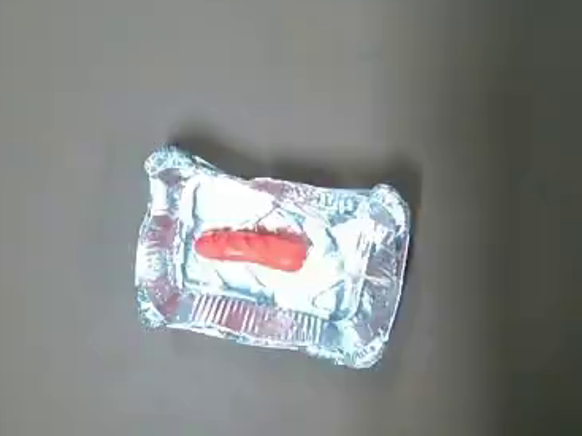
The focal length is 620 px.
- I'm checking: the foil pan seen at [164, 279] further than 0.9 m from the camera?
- no
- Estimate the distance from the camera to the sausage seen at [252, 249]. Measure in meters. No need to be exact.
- It's about 0.53 m away.
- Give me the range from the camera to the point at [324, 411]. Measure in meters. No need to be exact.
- That's 0.57 m.
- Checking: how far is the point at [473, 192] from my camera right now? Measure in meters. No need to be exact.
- Somewhere near 0.54 m.
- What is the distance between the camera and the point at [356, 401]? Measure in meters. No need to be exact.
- The point at [356, 401] sits about 0.57 m away.
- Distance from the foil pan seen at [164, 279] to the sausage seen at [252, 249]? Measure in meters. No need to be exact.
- It comes to 0.08 m.
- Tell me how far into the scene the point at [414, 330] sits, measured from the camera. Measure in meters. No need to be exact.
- 0.56 m, roughly.
